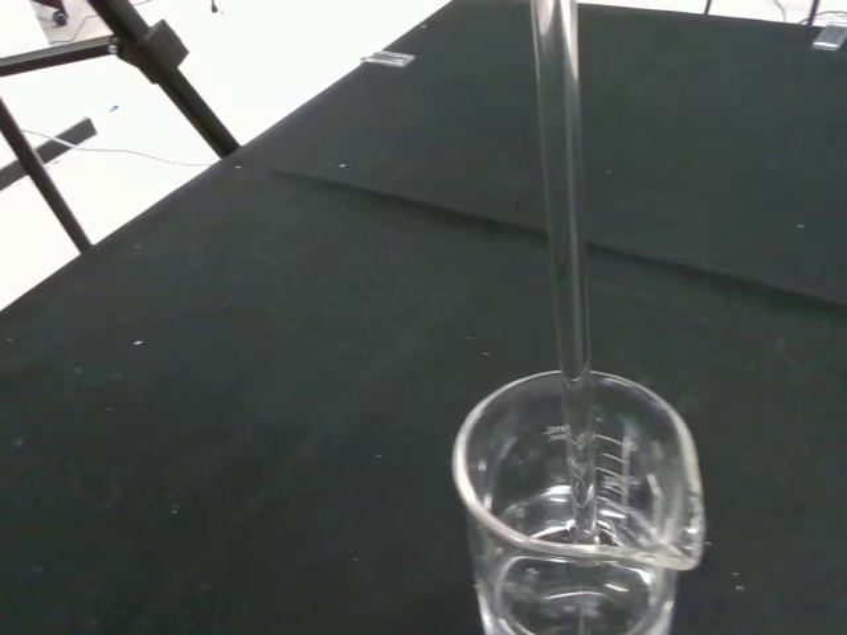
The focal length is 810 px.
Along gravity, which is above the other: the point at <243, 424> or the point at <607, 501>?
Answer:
The point at <607, 501>
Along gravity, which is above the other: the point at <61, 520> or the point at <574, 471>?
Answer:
The point at <574, 471>
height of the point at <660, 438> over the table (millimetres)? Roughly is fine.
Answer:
Approximately 86 millimeters
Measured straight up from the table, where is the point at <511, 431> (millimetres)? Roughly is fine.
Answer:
Approximately 80 millimeters
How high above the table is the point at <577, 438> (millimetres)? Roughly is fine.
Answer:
Approximately 69 millimeters
